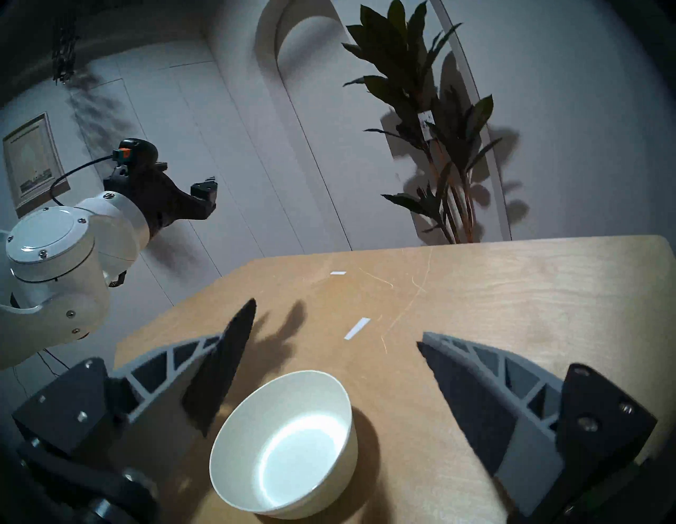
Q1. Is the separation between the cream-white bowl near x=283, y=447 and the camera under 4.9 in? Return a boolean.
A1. false

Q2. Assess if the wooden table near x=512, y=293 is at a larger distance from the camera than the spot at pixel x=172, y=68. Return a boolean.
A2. false

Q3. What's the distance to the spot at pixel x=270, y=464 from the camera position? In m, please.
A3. 0.202 m

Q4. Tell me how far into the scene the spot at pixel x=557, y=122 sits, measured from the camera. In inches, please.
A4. 39.6 in

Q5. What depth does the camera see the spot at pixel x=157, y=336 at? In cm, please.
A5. 66.0 cm

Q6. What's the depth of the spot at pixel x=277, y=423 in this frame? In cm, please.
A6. 22.7 cm

